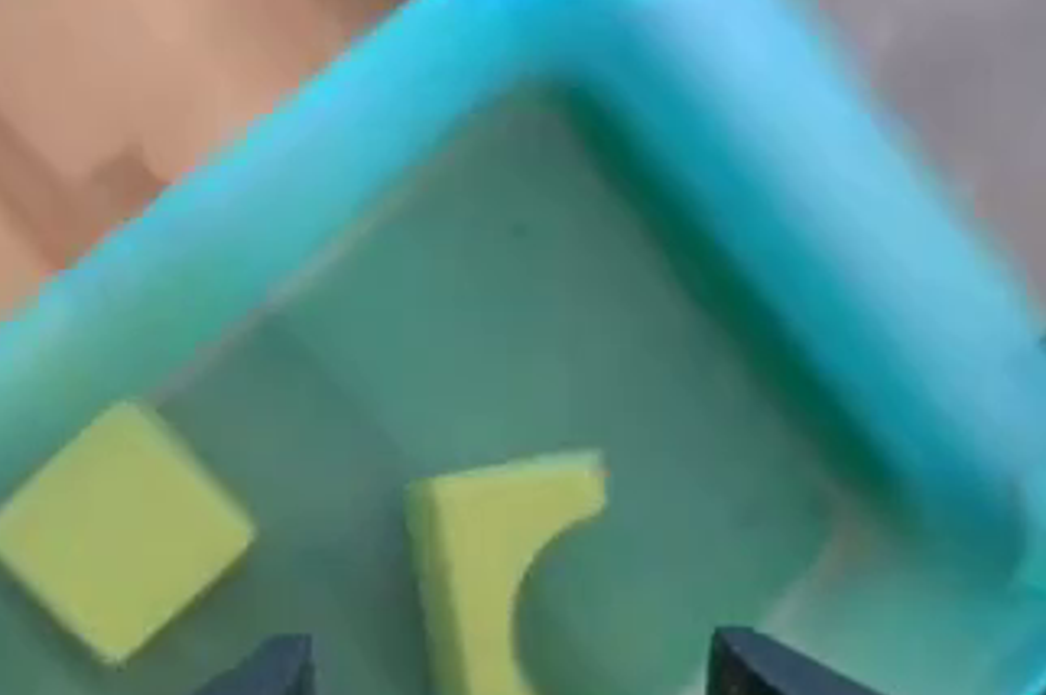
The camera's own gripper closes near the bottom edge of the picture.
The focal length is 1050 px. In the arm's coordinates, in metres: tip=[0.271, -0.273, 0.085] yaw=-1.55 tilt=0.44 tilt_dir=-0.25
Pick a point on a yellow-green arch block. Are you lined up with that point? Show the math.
Yellow-green arch block: pixel (508, 654)
Going straight down, the gripper lands at: (434, 631)
Gap right in the picture ~ 0.011 m
Gap up in the picture ~ -0.003 m
Picture right, in the arm's axes = (cos(yaw), sin(yaw)) = (cos(-1.55), sin(-1.55)) = (0.021, -1.000)
Picture up, in the arm's axes = (-sin(yaw), cos(yaw)) = (1.000, 0.021)
Move = gap right * picture right + gap up * picture up = 0.011 * (0.021, -1.000) + (-0.003) * (1.000, 0.021) = (-0.003, -0.011) m
Goal = tip + move = (0.271, -0.273) + (-0.003, -0.011) = (0.268, -0.284) m
Length of the move = sqrt((-0.003)**2 + (-0.011)**2) = 0.011 m
Lined up (within 0.02 m)? 0.011 < 0.02, so yes
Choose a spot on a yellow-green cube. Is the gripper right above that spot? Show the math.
Yellow-green cube: pixel (118, 530)
Going straight down, the gripper lands at: (434, 631)
Gap right in the picture ~ -0.051 m
Gap up in the picture ~ 0.016 m
Picture right, in the arm's axes = (cos(yaw), sin(yaw)) = (cos(-1.55), sin(-1.55)) = (0.021, -1.000)
Picture up, in the arm's axes = (-sin(yaw), cos(yaw)) = (1.000, 0.021)
Move = gap right * picture right + gap up * picture up = -0.051 * (0.021, -1.000) + 0.016 * (1.000, 0.021) = (0.015, 0.051) m
Goal = tip + move = (0.271, -0.273) + (0.015, 0.051) = (0.286, -0.222) m
Length of the move = sqrt(0.015**2 + 0.051**2) = 0.053 m
Lined up (within 0.02 m)? 0.053 >= 0.02, so no
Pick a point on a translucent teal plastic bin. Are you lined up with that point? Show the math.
Translucent teal plastic bin: pixel (336, 524)
Going straight down, the gripper lands at: (434, 631)
Gap right in the picture ~ -0.016 m
Gap up in the picture ~ 0.019 m
Picture right, in the arm's axes = (cos(yaw), sin(yaw)) = (cos(-1.55), sin(-1.55)) = (0.021, -1.000)
Picture up, in the arm's axes = (-sin(yaw), cos(yaw)) = (1.000, 0.021)
Move = gap right * picture right + gap up * picture up = -0.016 * (0.021, -1.000) + 0.019 * (1.000, 0.021) = (0.019, 0.016) m
Goal = tip + move = (0.271, -0.273) + (0.019, 0.016) = (0.290, -0.257) m
Length of the move = sqrt(0.019**2 + 0.016**2) = 0.025 m
Lined up (within 0.02 m)? 0.025 >= 0.02, so no
